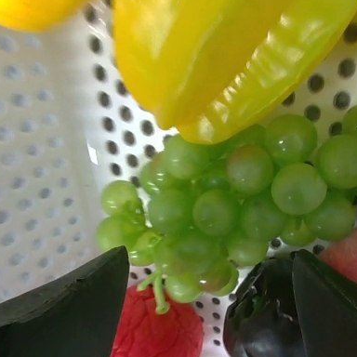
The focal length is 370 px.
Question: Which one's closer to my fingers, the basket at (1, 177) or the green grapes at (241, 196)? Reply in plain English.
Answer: The green grapes is nearest.

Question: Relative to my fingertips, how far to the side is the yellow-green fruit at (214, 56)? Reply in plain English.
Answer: Estimate: 0.3 cm to the right.

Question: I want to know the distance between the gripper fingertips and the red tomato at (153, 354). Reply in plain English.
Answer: The gap is 6.7 cm.

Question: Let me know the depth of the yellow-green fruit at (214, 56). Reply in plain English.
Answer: 10.2 cm from the camera.

